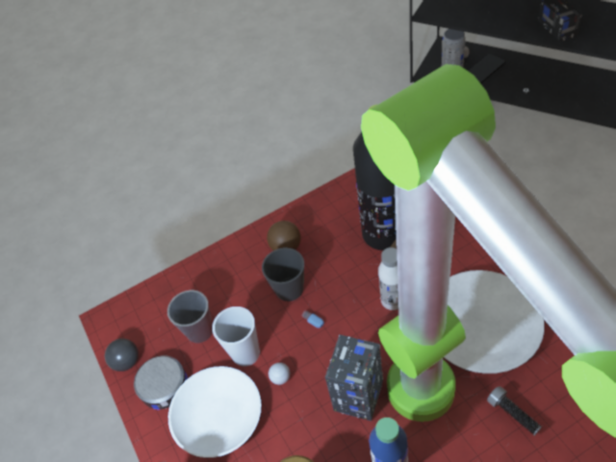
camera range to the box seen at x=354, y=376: 94 cm
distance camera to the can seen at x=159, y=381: 109 cm
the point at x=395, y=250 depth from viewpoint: 106 cm
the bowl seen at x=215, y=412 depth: 107 cm
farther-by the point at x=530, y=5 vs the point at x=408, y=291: 137 cm
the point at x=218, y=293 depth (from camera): 122 cm
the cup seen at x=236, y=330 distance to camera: 112 cm
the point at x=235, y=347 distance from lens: 105 cm
